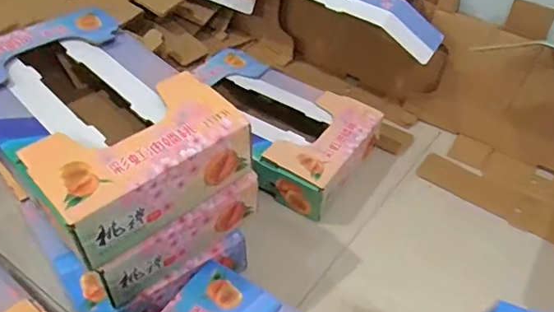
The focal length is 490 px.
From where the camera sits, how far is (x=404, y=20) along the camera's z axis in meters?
0.938

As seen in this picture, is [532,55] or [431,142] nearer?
[532,55]

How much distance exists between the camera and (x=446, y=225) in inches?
35.10

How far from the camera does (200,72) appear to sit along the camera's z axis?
108.6 cm

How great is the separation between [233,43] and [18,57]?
62.9cm

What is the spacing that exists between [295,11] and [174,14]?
29.9 cm

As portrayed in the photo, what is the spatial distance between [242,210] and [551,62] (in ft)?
2.196

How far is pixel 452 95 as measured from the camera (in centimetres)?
102.0

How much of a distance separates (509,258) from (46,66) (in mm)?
813

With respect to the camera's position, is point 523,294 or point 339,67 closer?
point 523,294

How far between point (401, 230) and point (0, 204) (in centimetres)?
73.7

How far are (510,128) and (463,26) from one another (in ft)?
0.764

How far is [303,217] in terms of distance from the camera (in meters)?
0.897

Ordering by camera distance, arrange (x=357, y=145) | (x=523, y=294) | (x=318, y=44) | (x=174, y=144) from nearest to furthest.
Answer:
(x=174, y=144)
(x=523, y=294)
(x=357, y=145)
(x=318, y=44)

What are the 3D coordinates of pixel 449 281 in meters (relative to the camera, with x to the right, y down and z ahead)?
(0.293, 0.214, 0.810)

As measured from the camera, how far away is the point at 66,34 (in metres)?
0.790

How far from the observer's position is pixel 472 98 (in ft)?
3.291

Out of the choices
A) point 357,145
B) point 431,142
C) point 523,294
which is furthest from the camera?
point 431,142

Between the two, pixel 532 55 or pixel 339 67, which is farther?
pixel 339 67

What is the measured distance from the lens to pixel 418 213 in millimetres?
906

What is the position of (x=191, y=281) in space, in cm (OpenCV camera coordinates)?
(-11.8, 17.5, 68.4)

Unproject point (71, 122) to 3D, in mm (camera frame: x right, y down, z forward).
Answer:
(-260, -42, 641)

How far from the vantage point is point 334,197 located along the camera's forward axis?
2.980 feet
